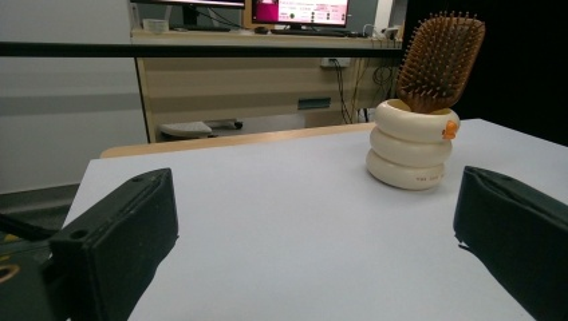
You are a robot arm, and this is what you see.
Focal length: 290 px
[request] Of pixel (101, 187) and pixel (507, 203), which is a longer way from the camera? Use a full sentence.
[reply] Of pixel (101, 187) and pixel (507, 203), the more remote from the camera is pixel (101, 187).
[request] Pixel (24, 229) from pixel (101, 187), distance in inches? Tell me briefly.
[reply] Straight-line distance, pixel (24, 229) to pixel (101, 187): 41.4 inches.
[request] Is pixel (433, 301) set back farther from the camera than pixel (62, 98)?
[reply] No
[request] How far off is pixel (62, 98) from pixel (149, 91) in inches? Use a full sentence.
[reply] The actual distance between pixel (149, 91) and pixel (62, 98) is close to 13.1 inches.
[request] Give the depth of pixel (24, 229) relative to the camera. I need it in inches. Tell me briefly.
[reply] The depth at pixel (24, 229) is 41.8 inches.
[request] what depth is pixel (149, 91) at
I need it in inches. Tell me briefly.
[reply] Pixel (149, 91) is at a depth of 52.7 inches.
